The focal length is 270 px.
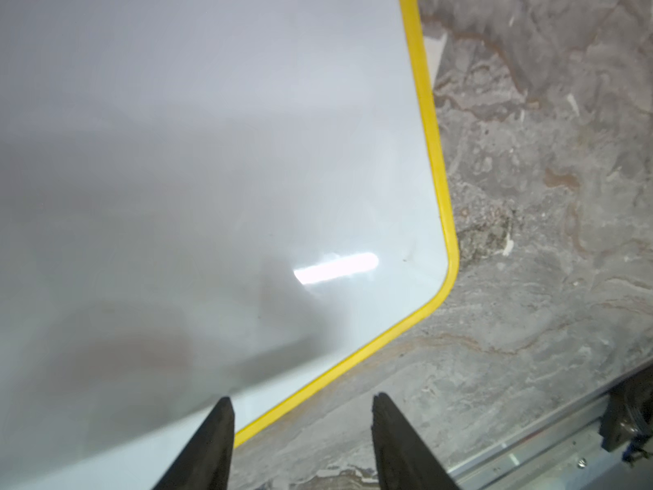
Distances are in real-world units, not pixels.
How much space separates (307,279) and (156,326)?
0.05 m

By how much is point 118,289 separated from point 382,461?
9.5 centimetres

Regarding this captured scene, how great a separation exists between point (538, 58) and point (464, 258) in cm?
8.3

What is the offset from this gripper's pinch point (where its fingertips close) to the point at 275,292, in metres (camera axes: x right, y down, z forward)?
(-0.011, -0.035, 0.007)

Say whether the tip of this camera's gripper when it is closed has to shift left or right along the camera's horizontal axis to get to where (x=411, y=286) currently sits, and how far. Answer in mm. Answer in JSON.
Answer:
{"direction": "right", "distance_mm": 46}

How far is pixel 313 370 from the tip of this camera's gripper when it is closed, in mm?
26

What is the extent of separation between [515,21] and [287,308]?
0.442 feet

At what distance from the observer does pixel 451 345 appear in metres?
0.15

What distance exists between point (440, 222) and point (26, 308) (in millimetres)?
148

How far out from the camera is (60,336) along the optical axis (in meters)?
0.08

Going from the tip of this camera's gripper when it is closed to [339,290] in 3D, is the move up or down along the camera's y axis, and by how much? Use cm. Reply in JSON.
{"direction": "up", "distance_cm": 3.5}

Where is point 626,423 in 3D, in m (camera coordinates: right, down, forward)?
(0.272, 0.152, 0.271)

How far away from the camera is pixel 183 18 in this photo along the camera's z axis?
68mm

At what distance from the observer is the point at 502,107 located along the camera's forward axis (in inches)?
4.81

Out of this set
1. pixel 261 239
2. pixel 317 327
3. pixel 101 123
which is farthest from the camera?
pixel 317 327

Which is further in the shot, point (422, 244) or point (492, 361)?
point (492, 361)

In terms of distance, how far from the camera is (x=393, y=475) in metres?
0.08

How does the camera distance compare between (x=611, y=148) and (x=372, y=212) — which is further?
(x=611, y=148)

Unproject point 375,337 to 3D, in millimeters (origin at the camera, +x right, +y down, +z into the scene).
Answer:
(22, 41, 129)

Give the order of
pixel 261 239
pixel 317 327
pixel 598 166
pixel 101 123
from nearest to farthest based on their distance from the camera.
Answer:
pixel 101 123
pixel 261 239
pixel 317 327
pixel 598 166

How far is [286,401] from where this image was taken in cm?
11.8

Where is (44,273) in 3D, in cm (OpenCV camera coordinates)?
(-7.9, 0.8, 7.0)

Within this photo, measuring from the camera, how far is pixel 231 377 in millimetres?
104

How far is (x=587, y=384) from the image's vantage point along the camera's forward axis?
0.24 m

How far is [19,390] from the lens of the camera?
0.07m

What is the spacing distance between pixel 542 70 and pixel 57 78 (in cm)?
17.1

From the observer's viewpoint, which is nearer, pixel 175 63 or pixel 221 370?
pixel 175 63
